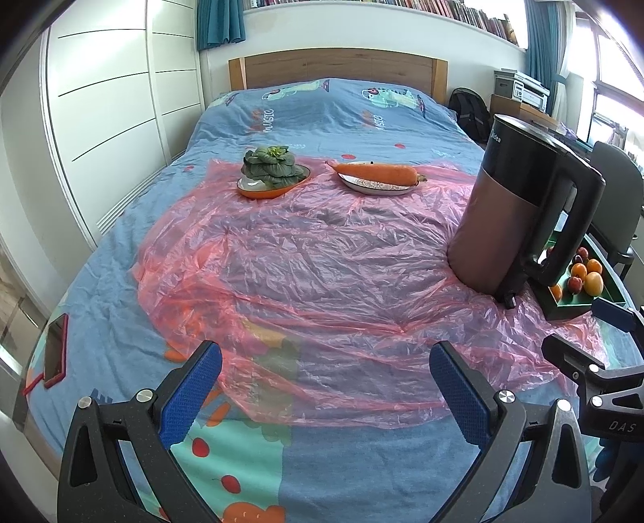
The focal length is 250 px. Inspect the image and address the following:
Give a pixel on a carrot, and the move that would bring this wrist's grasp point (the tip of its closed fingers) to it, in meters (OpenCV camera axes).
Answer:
[376,174], offset (0.118, -0.248, 0.374)

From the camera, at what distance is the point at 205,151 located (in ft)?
2.75

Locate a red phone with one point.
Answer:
[55,351]

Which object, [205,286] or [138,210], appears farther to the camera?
[138,210]

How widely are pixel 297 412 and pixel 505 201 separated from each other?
0.32 metres

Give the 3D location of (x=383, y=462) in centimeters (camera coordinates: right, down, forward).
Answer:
(5.3, 16.8, 16.4)

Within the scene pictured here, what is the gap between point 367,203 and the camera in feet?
1.48

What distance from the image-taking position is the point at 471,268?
11.96 inches

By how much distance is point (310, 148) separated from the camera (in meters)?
0.74

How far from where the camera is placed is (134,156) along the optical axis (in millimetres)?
850

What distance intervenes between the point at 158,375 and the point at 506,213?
1.477 feet

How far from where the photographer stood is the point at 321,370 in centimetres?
23.3

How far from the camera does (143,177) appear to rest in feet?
3.14

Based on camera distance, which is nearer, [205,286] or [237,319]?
[237,319]

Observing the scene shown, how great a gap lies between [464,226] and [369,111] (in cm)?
101.1

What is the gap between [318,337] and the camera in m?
0.26

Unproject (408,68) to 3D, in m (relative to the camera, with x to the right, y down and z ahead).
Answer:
(0.596, -1.423, 1.212)

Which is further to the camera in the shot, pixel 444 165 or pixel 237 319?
pixel 444 165

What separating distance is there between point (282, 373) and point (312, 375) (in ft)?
0.10
